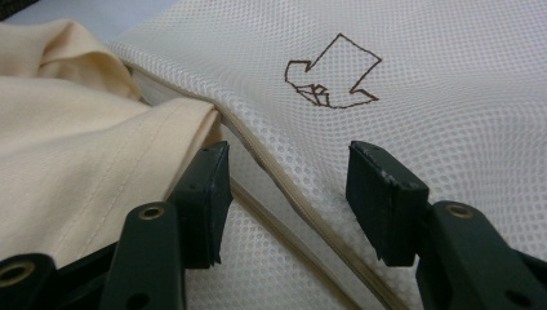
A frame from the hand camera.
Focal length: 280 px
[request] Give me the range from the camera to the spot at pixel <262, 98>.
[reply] 17.7 cm, roughly.
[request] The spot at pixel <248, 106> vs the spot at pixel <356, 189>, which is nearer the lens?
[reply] That's the spot at pixel <356, 189>.
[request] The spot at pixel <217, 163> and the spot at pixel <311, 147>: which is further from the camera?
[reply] The spot at pixel <311, 147>, by depth.
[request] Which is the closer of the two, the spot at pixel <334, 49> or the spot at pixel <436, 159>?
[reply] That's the spot at pixel <436, 159>.
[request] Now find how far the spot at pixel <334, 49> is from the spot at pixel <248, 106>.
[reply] I'd say 10.4 cm.
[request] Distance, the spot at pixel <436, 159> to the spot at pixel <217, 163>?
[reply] It comes to 9.4 cm.
